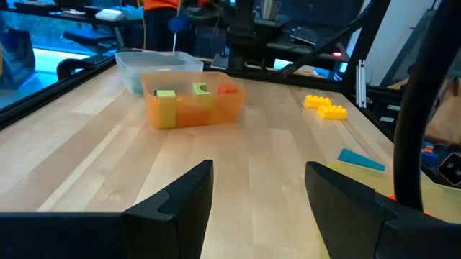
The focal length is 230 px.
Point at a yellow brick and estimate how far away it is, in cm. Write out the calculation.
Pixel: (314, 101)
Opposite edges: (305, 101), (331, 103)
Size in pixels = sqrt((331 - 305)**2 + (103 - 101)**2) = 26 px
Actual size ~ 6.7 cm
Depth = focal length * actual size / size in pixels = 230 * 6.7 / 26 = 59.3 cm
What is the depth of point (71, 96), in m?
0.483
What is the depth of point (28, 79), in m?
2.586
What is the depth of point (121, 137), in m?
0.385
